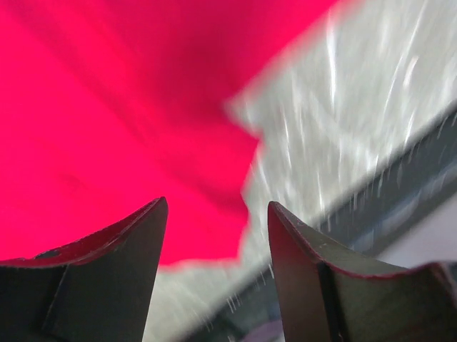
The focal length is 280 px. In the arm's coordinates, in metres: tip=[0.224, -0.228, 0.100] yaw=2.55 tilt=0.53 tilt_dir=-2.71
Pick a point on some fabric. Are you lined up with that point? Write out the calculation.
Fabric: at (116, 87)
Going straight down, the gripper lands at: (189, 150)
Offset right in the image ≈ -0.048 m
Offset up in the image ≈ 0.052 m
Image right, in the arm's axes = (cos(yaw), sin(yaw)) = (cos(2.55), sin(2.55)) = (-0.830, 0.558)
Image up, in the arm's axes = (-sin(yaw), cos(yaw)) = (-0.558, -0.830)
Move = offset right × image right + offset up × image up = -0.048 × (-0.830, 0.558) + 0.052 × (-0.558, -0.830) = (0.011, -0.070) m
Goal = tip + move = (0.224, -0.228) + (0.011, -0.070) = (0.235, -0.298) m
Length of the move = √(0.011² + (-0.070)²) = 0.071 m
Lined up (within 0.02 m)? 0.071 ≥ 0.02, so no
